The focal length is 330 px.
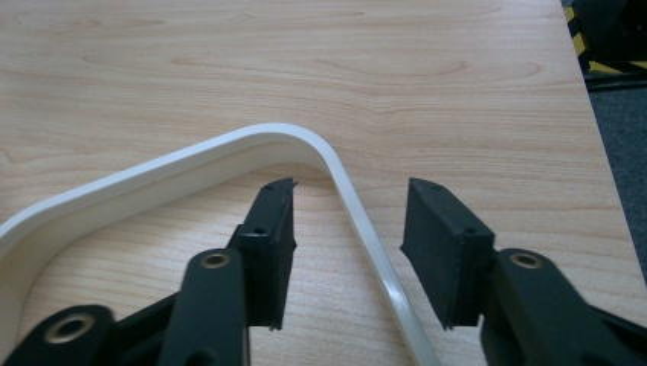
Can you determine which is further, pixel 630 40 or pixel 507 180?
pixel 630 40

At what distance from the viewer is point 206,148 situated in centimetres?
17.1

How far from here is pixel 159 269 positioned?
164 mm

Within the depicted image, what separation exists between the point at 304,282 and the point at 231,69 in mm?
166

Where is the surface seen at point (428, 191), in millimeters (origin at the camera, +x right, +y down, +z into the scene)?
(29, 2, 92)

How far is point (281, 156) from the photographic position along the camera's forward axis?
18.4 centimetres

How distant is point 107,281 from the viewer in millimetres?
165

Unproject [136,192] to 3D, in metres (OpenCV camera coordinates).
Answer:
(-0.099, 0.005, 0.175)

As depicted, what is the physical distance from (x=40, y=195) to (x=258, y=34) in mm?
184

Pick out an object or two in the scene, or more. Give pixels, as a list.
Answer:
- white handle (344,189)

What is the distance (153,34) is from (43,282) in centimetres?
21.1

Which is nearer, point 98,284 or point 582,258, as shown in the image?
point 582,258

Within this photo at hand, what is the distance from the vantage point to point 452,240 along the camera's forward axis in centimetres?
7.4

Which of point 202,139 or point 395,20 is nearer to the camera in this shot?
point 202,139

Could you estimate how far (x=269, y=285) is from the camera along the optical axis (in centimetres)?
7.5

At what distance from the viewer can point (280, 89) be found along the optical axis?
22.0 cm

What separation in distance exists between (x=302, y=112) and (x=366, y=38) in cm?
7.9

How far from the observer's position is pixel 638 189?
78.7cm
